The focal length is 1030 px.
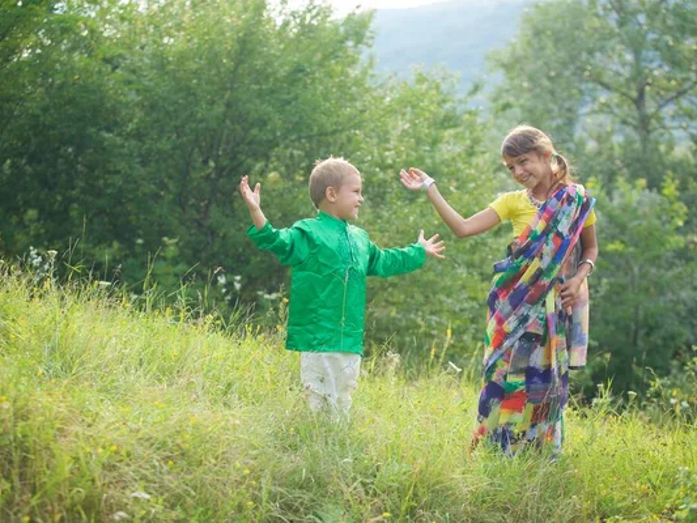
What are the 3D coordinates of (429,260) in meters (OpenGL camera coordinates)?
(1.07, 0.01, -13.52)

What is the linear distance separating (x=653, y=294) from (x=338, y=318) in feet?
60.5

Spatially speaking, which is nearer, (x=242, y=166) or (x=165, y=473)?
(x=165, y=473)

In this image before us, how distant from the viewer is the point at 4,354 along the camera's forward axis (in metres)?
4.59

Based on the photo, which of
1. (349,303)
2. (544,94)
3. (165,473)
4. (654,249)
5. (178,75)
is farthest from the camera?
(544,94)

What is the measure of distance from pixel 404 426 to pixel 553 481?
74 cm

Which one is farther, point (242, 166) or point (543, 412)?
point (242, 166)

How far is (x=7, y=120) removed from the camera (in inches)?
461

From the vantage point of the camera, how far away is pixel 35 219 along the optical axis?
12329 mm

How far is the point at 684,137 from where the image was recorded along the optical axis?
27.9m

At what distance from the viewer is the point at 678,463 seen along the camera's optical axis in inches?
202

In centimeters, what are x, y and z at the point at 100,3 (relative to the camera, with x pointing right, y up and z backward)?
(-267, 277, -1104)

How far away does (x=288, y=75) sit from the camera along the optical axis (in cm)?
1276

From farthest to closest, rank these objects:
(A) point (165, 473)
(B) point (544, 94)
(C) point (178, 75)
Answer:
(B) point (544, 94) > (C) point (178, 75) > (A) point (165, 473)

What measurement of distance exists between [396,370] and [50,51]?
250 inches

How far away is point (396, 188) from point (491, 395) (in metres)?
9.21

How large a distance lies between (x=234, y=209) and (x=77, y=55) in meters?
2.85

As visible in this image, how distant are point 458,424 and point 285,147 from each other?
8.15 meters

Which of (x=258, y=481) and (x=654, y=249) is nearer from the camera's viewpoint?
(x=258, y=481)

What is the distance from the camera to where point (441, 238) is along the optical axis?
1431 cm

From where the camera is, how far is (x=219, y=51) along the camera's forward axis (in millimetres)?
12538

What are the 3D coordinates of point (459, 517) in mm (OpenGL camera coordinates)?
(468, -1077, -4330)

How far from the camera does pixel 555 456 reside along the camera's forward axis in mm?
4933
